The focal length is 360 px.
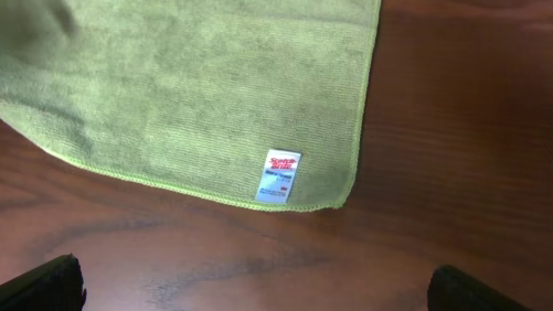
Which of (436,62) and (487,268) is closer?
(487,268)

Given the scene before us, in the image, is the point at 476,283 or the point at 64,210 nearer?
the point at 476,283

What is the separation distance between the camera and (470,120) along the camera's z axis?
246 mm

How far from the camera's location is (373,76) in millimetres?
257

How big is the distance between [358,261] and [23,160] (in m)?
0.247

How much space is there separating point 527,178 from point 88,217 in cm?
28.9

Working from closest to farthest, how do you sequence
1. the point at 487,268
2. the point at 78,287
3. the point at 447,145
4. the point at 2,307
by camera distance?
the point at 2,307 < the point at 78,287 < the point at 487,268 < the point at 447,145

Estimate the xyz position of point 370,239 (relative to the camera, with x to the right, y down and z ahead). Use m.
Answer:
(0.059, 0.053, 0.229)

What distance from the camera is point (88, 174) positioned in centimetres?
24.7

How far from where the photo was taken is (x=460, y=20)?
0.874ft

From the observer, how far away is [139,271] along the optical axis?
0.229 meters

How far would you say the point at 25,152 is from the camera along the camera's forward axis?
25.3cm

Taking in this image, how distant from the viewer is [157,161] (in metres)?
0.242

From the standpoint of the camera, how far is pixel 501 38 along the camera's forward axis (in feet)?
0.857

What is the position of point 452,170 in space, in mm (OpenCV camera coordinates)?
(113, 10, 238)

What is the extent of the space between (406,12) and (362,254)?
0.178 metres

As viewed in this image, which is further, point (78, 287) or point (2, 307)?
point (78, 287)

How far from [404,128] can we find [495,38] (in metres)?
0.095

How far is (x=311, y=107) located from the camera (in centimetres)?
24.7

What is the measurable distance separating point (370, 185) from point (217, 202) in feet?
0.331

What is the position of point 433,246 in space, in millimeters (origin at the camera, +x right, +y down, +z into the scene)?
(96, 56, 226)

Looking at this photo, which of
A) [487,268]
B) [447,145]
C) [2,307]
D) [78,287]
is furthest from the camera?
[447,145]

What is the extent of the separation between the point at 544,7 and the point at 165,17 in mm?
277
